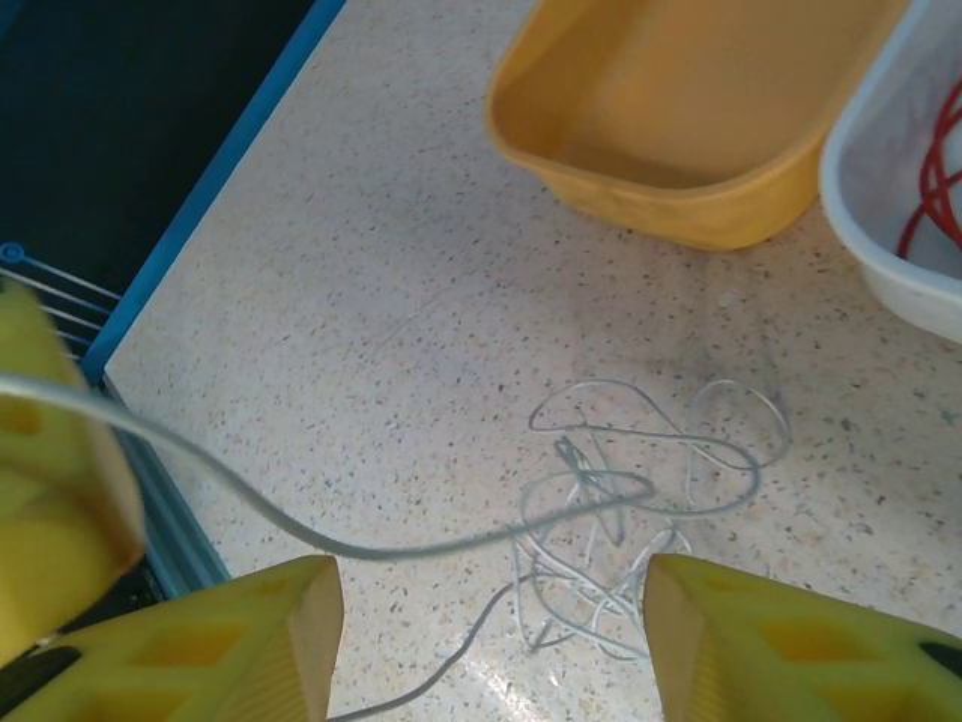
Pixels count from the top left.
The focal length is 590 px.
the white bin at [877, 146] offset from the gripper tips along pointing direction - 0.159 m
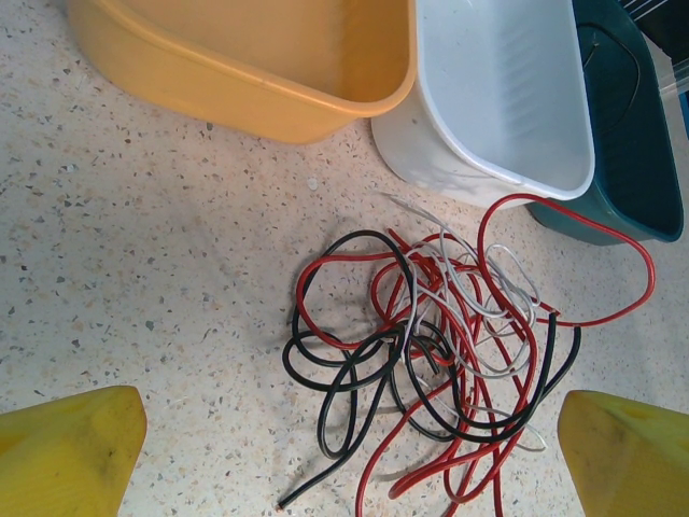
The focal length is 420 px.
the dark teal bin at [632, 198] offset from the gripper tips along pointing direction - 0.328 m
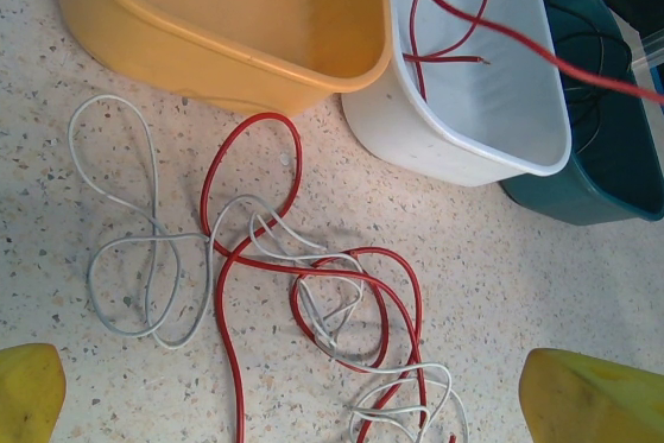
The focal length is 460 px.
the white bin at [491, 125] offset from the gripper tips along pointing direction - 0.283 m
